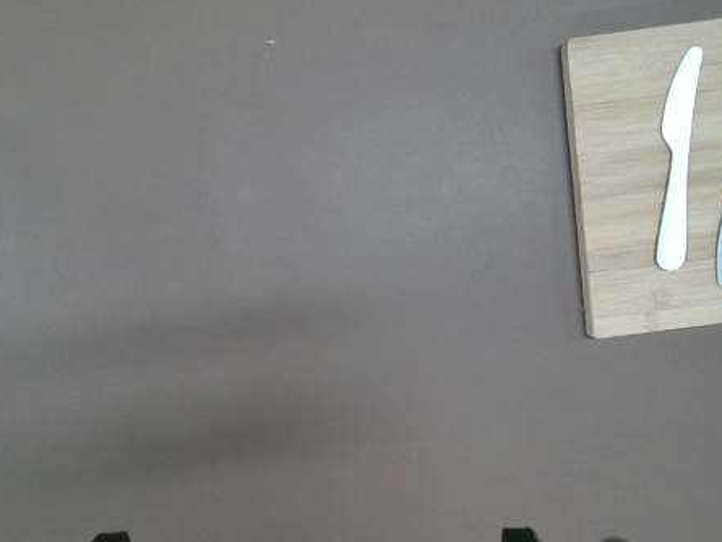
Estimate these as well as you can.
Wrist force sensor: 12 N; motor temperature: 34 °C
What's the distance from my viewpoint to the spot at pixel (688, 309)? Answer: 51.1 centimeters
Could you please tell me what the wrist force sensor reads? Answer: It reads 12 N.
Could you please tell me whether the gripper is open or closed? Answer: The gripper appears to be open, with its two dark tips set well apart at the bottom edge.
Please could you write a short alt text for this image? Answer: A white knife rests on a light wooden board at the edge of a plain grey-brown surface.
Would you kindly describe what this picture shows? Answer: A mostly bare grey-brown surface is seen from above, with a light wooden board at the right holding a white knife and part of another object cut off by the edge of the photo.
